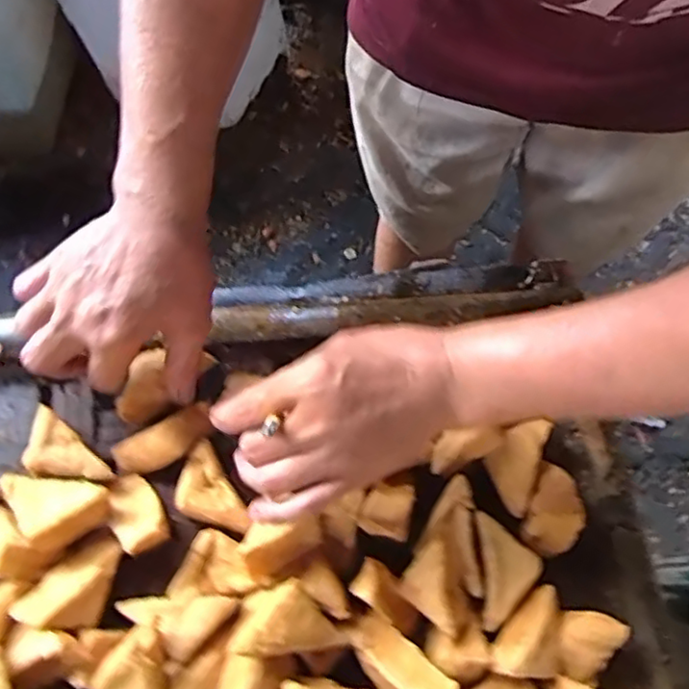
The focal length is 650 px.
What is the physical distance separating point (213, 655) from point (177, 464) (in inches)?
4.91

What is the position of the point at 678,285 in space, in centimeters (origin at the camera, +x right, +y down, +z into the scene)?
(16.3, -2.9, 31.6)

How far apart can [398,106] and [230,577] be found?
16.82 inches

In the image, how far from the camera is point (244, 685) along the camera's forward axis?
0.388 m

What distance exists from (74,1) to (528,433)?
935mm

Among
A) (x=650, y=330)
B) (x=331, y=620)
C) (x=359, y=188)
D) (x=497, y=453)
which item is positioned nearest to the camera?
(x=650, y=330)

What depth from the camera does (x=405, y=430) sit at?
35.8cm

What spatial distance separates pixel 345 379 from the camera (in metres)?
0.349

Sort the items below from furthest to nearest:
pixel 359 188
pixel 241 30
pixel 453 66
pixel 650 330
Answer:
pixel 359 188, pixel 453 66, pixel 241 30, pixel 650 330

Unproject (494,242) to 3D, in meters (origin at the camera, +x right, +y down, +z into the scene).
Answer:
(0.279, -0.191, 1.205)

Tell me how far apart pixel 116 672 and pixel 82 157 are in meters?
0.924

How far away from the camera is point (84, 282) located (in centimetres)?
39.4

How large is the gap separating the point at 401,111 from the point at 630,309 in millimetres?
351

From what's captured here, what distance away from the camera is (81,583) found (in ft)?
1.320

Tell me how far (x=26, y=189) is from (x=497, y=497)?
94.1 cm

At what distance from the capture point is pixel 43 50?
3.330 feet

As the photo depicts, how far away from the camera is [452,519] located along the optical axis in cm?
44.5

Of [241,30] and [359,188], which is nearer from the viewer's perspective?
[241,30]

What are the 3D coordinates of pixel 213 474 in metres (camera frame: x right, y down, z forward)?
(-0.089, 0.088, 0.438)

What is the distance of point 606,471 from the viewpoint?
0.484m

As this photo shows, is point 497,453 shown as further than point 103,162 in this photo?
No

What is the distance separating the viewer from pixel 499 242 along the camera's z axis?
121.6 cm

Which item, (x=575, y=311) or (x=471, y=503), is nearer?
(x=575, y=311)
